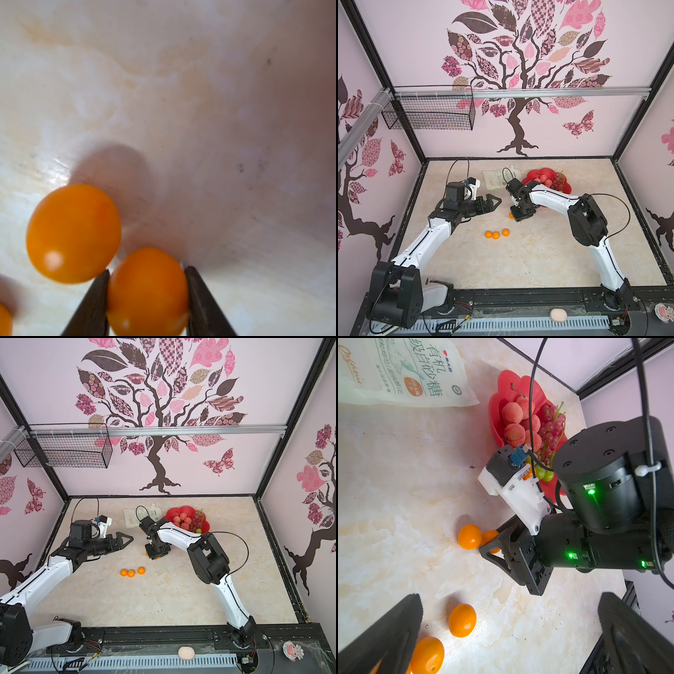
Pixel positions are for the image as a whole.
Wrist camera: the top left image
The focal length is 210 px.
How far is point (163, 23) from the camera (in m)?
0.07
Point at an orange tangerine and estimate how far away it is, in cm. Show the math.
Location: (148, 298)
Edge pixels: (107, 301), (188, 299)
Span in pixels = sqrt((188 - 107)^2 + (301 - 299)^2) = 81 px
Physical span: about 2.9 cm
Depth = focal length * physical span / span in pixels = 210 * 2.9 / 81 = 7.5 cm
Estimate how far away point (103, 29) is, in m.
0.07
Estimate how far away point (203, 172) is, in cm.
8.2
